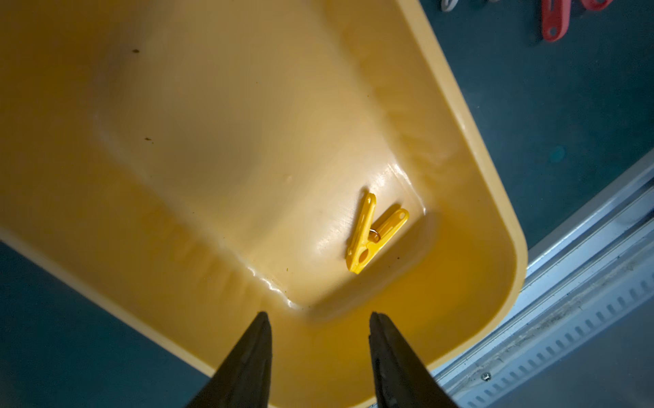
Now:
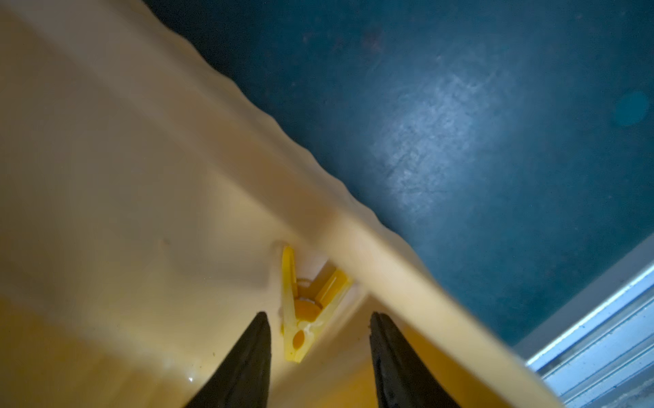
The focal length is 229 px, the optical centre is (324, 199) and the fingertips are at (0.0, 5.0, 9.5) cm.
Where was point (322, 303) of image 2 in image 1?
[379, 234]
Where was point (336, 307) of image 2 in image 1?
[392, 233]
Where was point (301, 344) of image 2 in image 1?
[364, 259]
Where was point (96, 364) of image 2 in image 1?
[211, 263]
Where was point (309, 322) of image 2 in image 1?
[374, 243]
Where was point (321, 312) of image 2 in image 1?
[381, 239]
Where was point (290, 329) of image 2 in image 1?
[357, 250]
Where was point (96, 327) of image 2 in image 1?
[210, 236]
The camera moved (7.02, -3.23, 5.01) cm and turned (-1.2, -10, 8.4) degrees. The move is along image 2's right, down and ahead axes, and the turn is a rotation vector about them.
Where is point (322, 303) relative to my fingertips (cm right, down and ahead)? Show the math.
Match in image 1: (379, 234)
Lens distortion: small
Corrected for the turn = (379, 234) rotated by (1.2, 10, -8.4) degrees = (428, 219)
Disparity in x = 428 − 322 = 106 px
Pixels from centre = 428 − 324 = 104 px
Depth = (focal length × move right − pixels from centre × move ahead) / disparity = (229 × 7.02 − 104 × 5.01) / 106 = (1607.58 − 521.04) / 106 = 1086.54 / 106 = 10.3 cm
Right of the camera ≈ -0.1 cm
Down from the camera ≈ 4.4 cm
From the fingertips = (right, down, depth) − fingertips = (-0.1, 4.4, 10.3) − (0.0, 5.0, 9.5) = (-0.1, -0.6, 0.8) cm
Would closing now pinch that exact spot? maybe
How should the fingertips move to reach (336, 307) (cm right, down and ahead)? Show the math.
Match in image 1: (392, 233)
Lens distortion: small
Corrected for the turn = (392, 233) rotated by (1.2, 10, -8.4) degrees = (442, 216)
Disparity in x = 442 − 336 = 106 px
Pixels from centre = 442 − 324 = 118 px
Depth = (focal length × move right − pixels from centre × move ahead) / disparity = (229 × 7.02 − 118 × 5.01) / 106 = (1607.58 − 591.18) / 106 = 1016.4 / 106 = 9.6 cm
Right of the camera ≈ 0.5 cm
Down from the camera ≈ 4.2 cm
From the fingertips = (right, down, depth) − fingertips = (0.5, 4.2, 9.6) − (0.0, 5.0, 9.5) = (0.5, -0.8, 0.1) cm
Would closing now pinch that exact spot? yes
